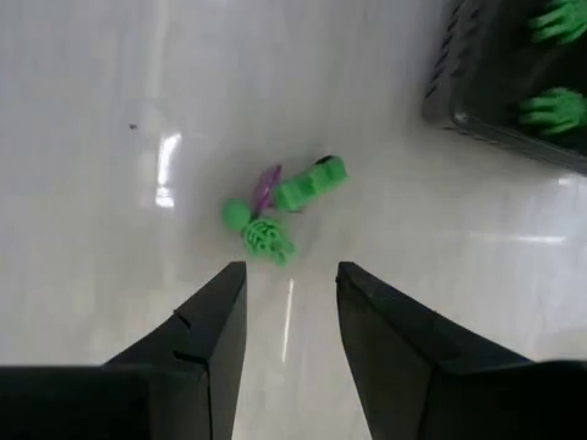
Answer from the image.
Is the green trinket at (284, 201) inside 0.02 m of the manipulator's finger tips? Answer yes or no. no
